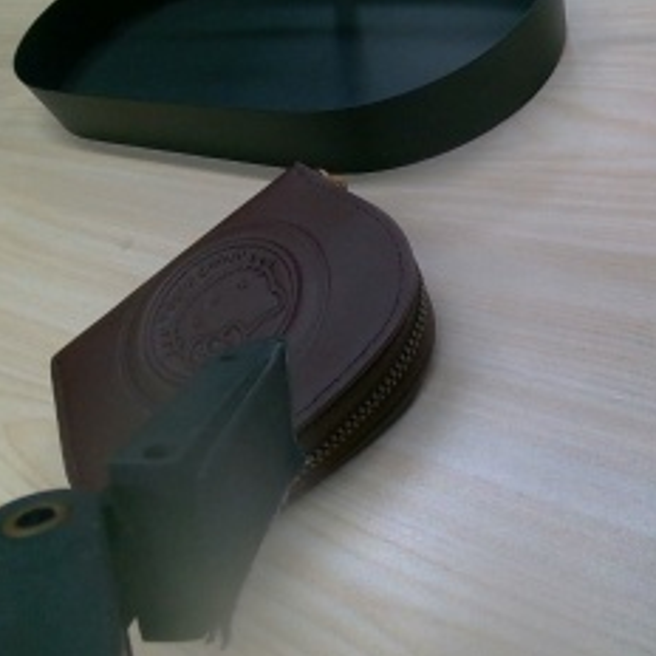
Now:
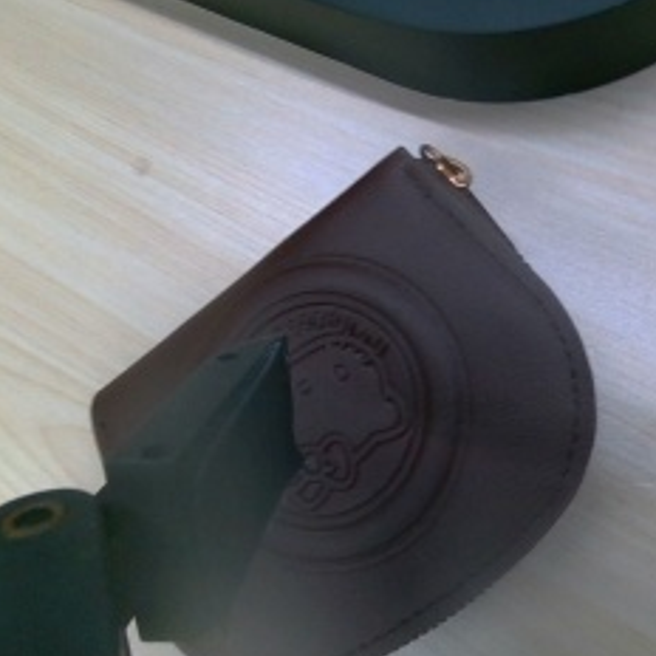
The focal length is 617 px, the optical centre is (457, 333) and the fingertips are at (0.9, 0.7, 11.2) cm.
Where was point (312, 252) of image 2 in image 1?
[230, 226]
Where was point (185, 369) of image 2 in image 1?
[128, 318]
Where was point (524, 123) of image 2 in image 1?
[396, 178]
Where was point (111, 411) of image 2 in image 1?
[66, 366]
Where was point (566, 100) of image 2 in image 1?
[423, 163]
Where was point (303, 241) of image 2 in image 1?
[225, 224]
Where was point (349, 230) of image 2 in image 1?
[258, 209]
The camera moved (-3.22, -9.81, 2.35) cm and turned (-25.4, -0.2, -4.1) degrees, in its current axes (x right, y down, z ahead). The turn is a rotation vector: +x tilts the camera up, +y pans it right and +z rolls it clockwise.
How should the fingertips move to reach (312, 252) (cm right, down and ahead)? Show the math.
Same point in image 1: (230, 226)
Lens distortion: small
Corrected for the turn = (230, 226) rotated by (25.4, 0.2, 4.1) degrees = (205, -124)
Shift in y = -124 - 252 = -376 px
Pixels from centre = -124 - 333 = -457 px
Depth = (focal length * move down - pixels from centre * move ahead) / shift = (617 * (-9.81) - (-457) * 2.35) / (-376) = (-6052.77 - (-1073.95)) / (-376) = -4978.82 / (-376) = 13.2 cm
Right of the camera = (x - centre x) * depth / focal length = (312 - 457) * 13.2 / 617 = -3.1 cm
Down from the camera = (y - centre y) * depth / focal length = (252 - 333) * 13.2 / 617 = -1.7 cm
Offset = (right, down, depth) - fingertips = (-3.1, -1.7, 13.2) - (0.9, 0.7, 11.2) = (-4.0, -2.4, 2.0) cm
If I closed now, would that point be between the fingertips? no
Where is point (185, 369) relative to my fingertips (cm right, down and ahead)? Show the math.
Same point in image 1: (128, 318)
Lens distortion: small
Corrected for the turn = (128, 318) rotated by (25.4, 0.2, 4.1) degrees = (101, -6)
Shift in y = -6 - 369 = -375 px
Pixels from centre = -6 - 333 = -339 px
Depth = (focal length * move down - pixels from centre * move ahead) / shift = (617 * (-9.81) - (-339) * 2.35) / (-375) = (-6052.77 - (-796.65)) / (-375) = -5256.12 / (-375) = 14.0 cm
Right of the camera = (x - centre x) * depth / focal length = (185 - 457) * 14.0 / 617 = -6.2 cm
Down from the camera = (y - centre y) * depth / focal length = (369 - 333) * 14.0 / 617 = 0.8 cm
Offset = (right, down, depth) - fingertips = (-6.2, 0.8, 14.0) - (0.9, 0.7, 11.2) = (-7.1, 0.1, 2.8) cm
If I closed now, would that point be between the fingertips? no
